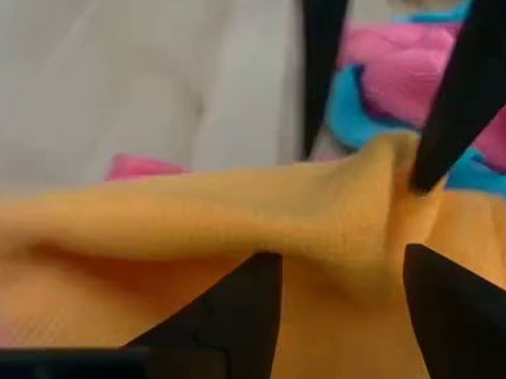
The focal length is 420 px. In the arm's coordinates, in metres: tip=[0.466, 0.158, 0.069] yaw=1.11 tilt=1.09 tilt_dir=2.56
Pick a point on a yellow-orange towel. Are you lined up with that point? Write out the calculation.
Yellow-orange towel: pixel (380, 167)
Spot straight below the gripper: (350, 259)
Gap right in the picture ≈ 0.007 m
Gap up in the picture ≈ 0.025 m
Picture right, in the arm's axes = (cos(yaw), sin(yaw)) = (cos(1.11), sin(1.11)) = (0.445, 0.896)
Picture up, in the arm's axes = (-sin(yaw), cos(yaw)) = (-0.896, 0.445)
Move = gap right × picture right + gap up × picture up = 0.007 × (0.445, 0.896) + 0.025 × (-0.896, 0.445) = (-0.019, 0.017) m
Goal = tip + move = (0.466, 0.158) + (-0.019, 0.017) = (0.447, 0.175) m
Distance to move = √((-0.019)² + 0.017²) = 0.025 m
Lined up (within 0.02 m)? 0.025 ≥ 0.02, so no
